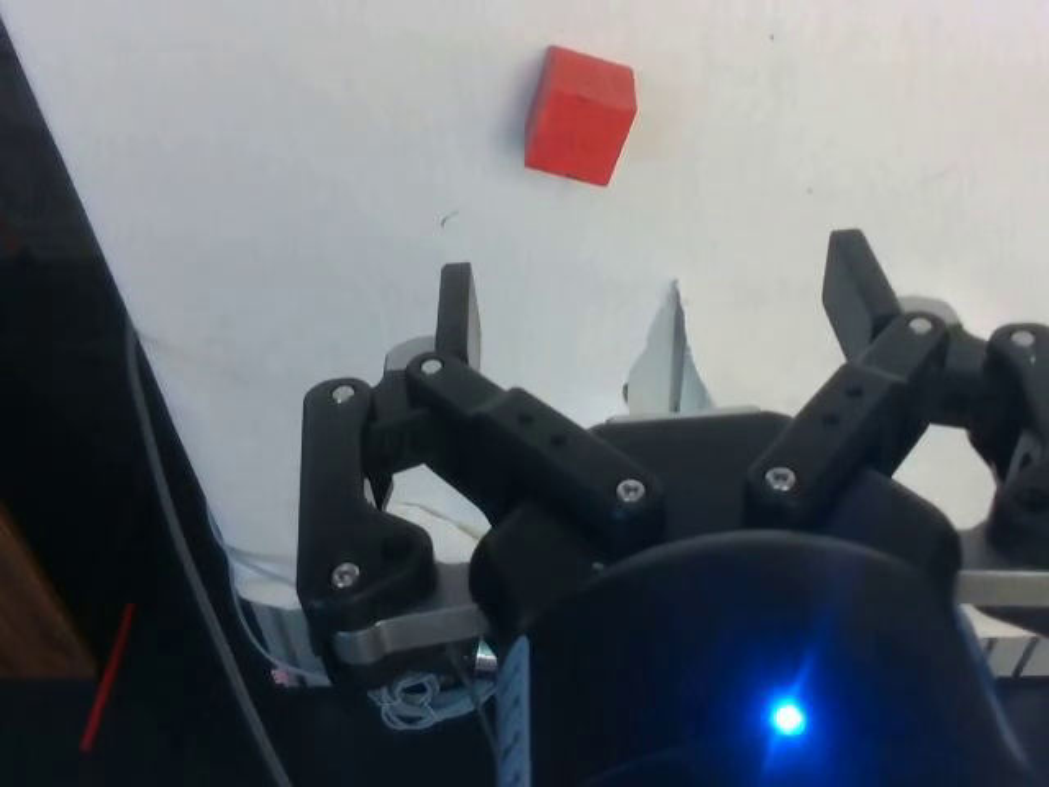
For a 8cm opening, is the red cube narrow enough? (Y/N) Y
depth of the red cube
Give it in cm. about 52.4cm
